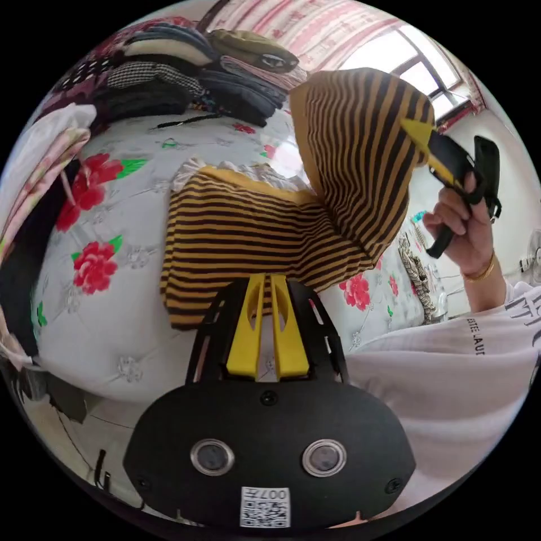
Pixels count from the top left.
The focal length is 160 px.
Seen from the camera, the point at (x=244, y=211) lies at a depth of 298 millimetres.
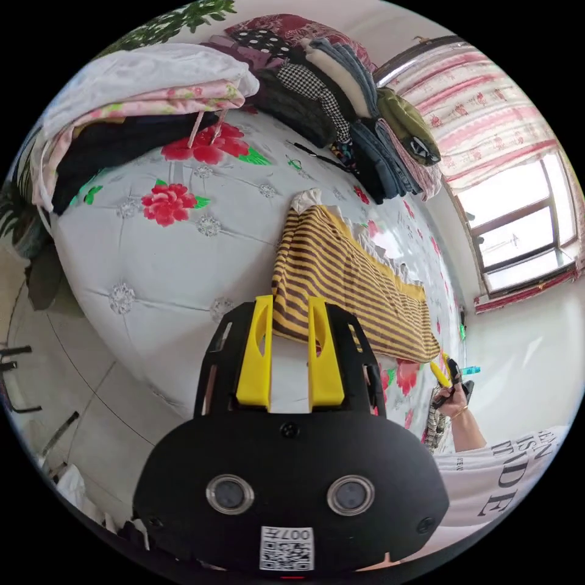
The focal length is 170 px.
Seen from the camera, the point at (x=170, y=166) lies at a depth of 232 millimetres.
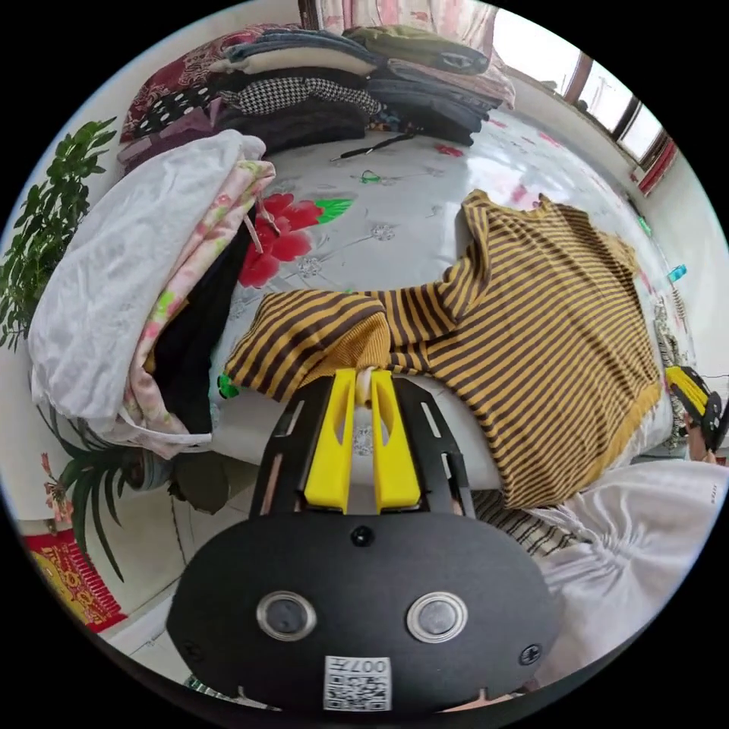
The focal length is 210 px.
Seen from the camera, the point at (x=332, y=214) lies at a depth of 356 millimetres.
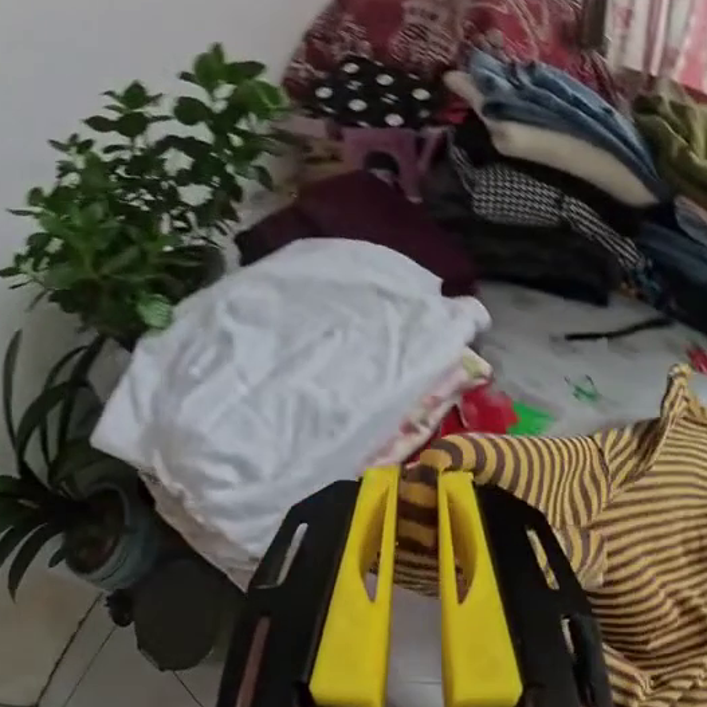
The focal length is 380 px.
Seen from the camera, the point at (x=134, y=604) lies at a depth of 1094 millimetres.
